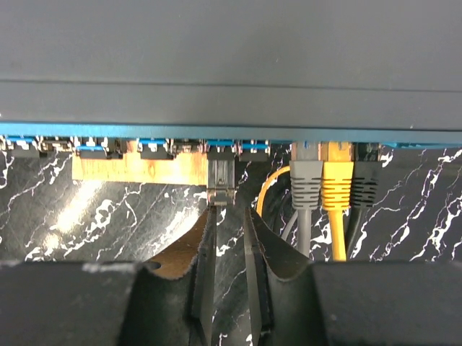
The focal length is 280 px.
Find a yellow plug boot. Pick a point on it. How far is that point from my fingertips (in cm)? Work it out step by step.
Where the fingertips would meet: pixel (230, 212), depth ≈ 14.9 cm
Yellow plug boot: pixel (336, 154), depth ≈ 12.7 cm
Forward = object depth - fingertip depth = 12.7 - 14.9 = -2.2 cm
Right of the fingertips ≈ 4.8 cm
Down from the fingertips ≈ -2.9 cm
Total distance = sqrt(forward^2 + right^2 + down^2) = sqrt((-2.2)^2 + 4.8^2 + (-2.9)^2) = 6.0 cm
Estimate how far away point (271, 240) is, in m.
0.097
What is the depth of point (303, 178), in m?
0.127
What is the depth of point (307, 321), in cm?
4.9
